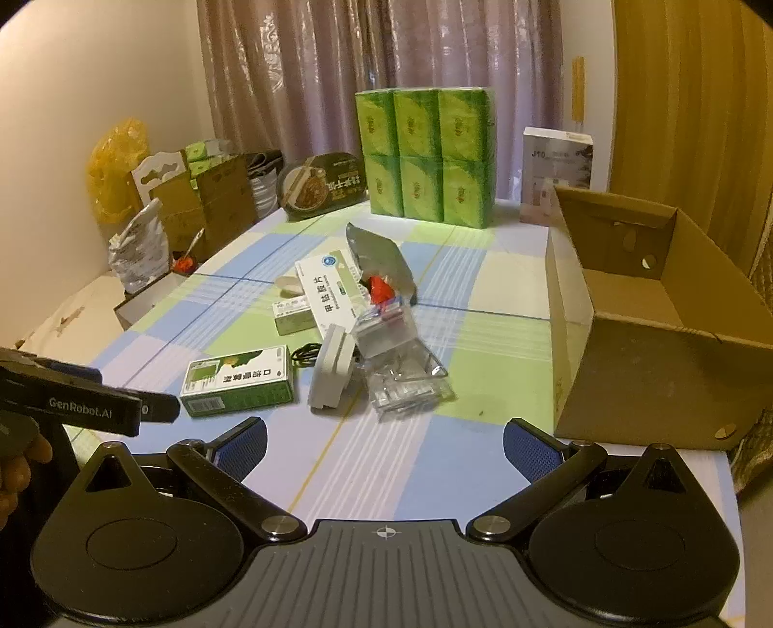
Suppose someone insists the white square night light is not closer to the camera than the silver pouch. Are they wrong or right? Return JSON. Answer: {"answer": "wrong"}
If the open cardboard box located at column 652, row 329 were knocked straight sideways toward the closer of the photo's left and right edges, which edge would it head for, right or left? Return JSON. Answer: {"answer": "right"}
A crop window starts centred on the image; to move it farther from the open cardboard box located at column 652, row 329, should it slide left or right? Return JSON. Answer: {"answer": "left"}
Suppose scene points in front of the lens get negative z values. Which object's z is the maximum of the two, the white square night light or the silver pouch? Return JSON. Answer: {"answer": "the white square night light"}
